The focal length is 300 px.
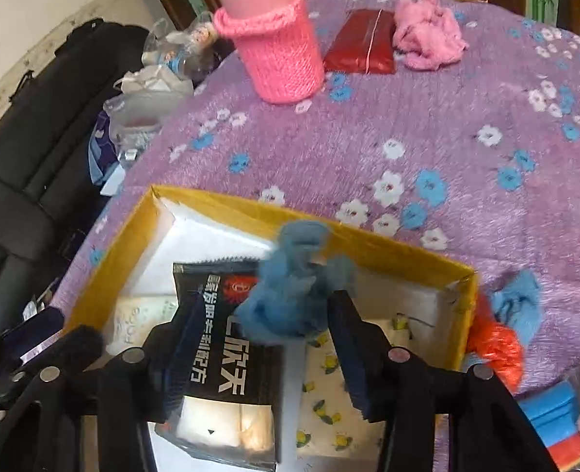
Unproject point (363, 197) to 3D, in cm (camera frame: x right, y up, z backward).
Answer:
(5.2, 2.7, -20.6)

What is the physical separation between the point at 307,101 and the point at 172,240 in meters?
0.183

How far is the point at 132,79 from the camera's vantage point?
0.760 metres

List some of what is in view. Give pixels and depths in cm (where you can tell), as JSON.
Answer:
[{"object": "box", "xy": [378, 237], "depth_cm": 14.6}, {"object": "pink knitted bottle", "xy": [268, 33], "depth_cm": 21.3}, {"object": "blue cloth", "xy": [518, 303]}, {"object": "pink cloth", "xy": [426, 33], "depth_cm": 24.8}, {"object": "lemon-print pack", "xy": [334, 397], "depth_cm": 12.6}, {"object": "red pouch", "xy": [361, 41], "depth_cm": 28.4}]

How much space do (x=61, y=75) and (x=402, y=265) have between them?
1.195m

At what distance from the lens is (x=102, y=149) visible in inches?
33.17

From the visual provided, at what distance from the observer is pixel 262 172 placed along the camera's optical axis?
244mm

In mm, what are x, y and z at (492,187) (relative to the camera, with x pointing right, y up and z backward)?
(147, 33, -178)

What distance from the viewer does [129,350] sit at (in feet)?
0.244

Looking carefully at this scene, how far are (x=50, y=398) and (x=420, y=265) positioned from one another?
16.1cm

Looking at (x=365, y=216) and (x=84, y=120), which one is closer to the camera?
(x=365, y=216)

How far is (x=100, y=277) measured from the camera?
0.192 meters

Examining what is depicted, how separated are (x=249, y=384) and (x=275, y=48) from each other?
0.844 feet

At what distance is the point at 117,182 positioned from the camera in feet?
2.789

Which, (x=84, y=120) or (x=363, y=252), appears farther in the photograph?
(x=84, y=120)

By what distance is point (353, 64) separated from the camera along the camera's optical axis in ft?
0.910

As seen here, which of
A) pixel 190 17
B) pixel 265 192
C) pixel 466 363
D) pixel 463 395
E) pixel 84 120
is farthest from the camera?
pixel 190 17

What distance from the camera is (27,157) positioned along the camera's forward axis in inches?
26.76
